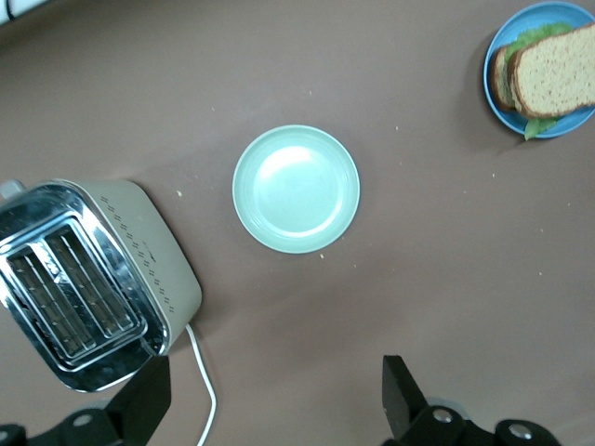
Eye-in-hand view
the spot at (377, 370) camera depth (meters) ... 0.628
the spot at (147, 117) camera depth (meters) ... 0.564
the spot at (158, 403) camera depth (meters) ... 0.139
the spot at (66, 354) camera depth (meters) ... 0.416
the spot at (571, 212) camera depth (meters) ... 0.600
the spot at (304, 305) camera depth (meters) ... 0.609
